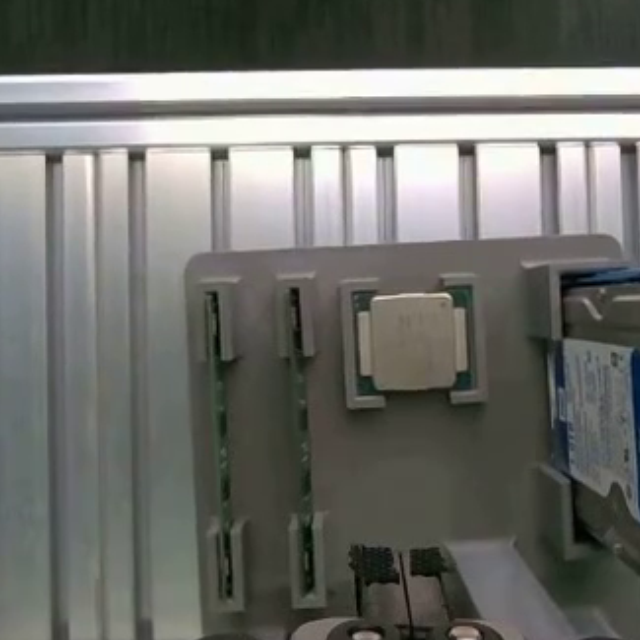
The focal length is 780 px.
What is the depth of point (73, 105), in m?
0.37
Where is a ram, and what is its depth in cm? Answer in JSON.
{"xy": [304, 440], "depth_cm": 35.8}
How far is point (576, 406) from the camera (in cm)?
32.2
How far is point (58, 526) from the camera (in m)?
0.36
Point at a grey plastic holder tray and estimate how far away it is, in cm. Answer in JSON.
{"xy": [402, 469], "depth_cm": 36.3}
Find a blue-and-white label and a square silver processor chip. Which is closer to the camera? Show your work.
Blue-and-white label: pixel (619, 440), depth ≈ 27.6 cm
Square silver processor chip: pixel (412, 341), depth ≈ 35.2 cm
Depths: 27.6 < 35.2
Answer: blue-and-white label
